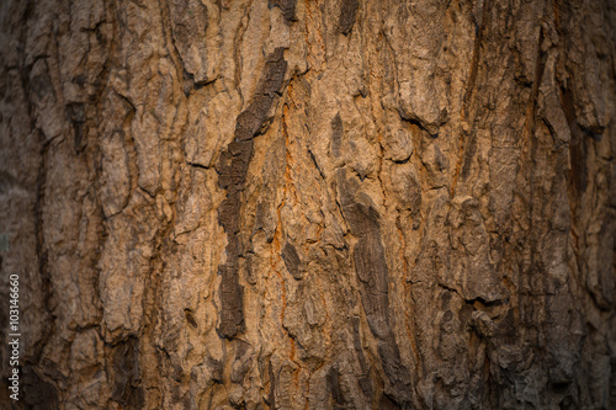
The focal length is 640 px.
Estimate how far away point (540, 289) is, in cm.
45.1
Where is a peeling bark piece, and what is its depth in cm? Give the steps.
Location: (234, 187)
Opposite edges: (219, 335), (279, 47)
Size in the image = sqrt((279 - 219)**2 + (335 - 47)**2) = 294 px
Real size ~ 20.0 cm
Depth = focal length * real size / size in the image = 640 * 20.0 / 294 = 43.5 cm
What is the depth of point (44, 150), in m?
0.463
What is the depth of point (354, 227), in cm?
42.7
